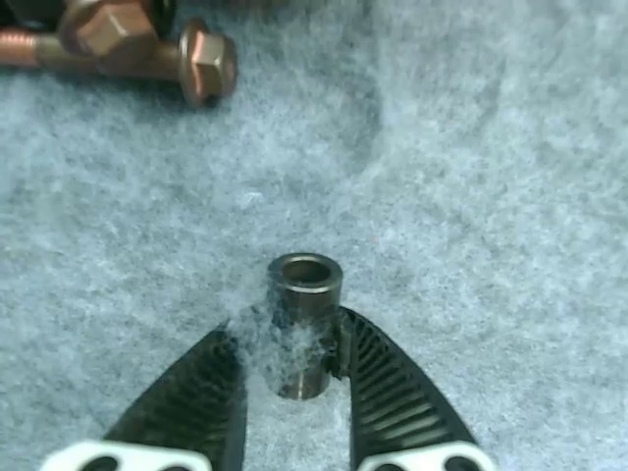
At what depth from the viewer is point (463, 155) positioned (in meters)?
0.119

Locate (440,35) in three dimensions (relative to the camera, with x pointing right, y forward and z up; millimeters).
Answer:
(29, 113, 51)

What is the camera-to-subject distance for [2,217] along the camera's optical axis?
12.8 centimetres

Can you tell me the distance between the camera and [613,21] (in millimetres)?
112

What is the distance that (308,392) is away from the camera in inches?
4.34

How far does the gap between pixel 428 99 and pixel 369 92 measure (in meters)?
0.016

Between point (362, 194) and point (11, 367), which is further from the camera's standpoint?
point (11, 367)

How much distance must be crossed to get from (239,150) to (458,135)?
0.194 feet

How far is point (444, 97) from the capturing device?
116 millimetres

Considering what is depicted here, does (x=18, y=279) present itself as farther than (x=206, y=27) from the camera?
Yes

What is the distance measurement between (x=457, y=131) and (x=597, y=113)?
1.46 inches

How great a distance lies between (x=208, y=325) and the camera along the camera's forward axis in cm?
13.8

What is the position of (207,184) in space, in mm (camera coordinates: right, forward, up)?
(-33, 124, 14)

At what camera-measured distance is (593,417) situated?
0.145 metres

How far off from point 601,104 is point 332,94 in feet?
0.234

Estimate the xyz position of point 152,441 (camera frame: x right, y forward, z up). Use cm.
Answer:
(-3.0, 7.7, -3.6)

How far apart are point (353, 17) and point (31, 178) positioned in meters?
0.098

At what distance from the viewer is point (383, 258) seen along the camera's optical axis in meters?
0.127

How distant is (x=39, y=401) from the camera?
149mm

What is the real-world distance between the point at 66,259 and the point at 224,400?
0.245 feet
